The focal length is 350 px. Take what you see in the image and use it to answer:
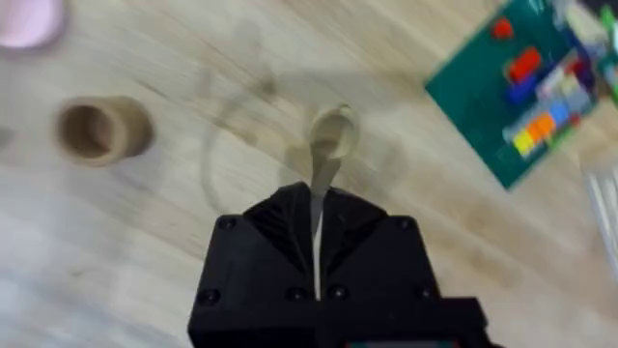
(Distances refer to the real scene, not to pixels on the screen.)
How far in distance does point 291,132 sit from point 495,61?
0.236 metres

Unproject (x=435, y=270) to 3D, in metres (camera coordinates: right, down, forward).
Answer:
(0.149, 0.123, 0.429)

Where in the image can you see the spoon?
(331,140)

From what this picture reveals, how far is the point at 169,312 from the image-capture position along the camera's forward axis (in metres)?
0.392

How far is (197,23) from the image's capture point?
33.4cm

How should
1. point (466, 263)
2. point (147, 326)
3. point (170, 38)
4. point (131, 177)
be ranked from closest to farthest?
point (170, 38), point (131, 177), point (147, 326), point (466, 263)

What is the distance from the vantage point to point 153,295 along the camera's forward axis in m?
0.385

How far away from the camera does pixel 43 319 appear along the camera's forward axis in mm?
373

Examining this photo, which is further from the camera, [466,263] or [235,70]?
[466,263]

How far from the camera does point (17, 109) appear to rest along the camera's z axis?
1.074 feet

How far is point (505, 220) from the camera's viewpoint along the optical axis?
43.1 centimetres

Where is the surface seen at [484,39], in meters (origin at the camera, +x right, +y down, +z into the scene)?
(0.183, -0.139, 0.378)

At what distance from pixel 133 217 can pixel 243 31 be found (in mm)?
220

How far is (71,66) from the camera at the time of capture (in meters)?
0.326

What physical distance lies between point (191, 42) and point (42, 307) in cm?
31.8

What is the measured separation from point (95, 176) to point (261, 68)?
197 mm

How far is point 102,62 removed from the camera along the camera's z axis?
0.329 metres

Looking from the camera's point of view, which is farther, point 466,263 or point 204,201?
point 466,263
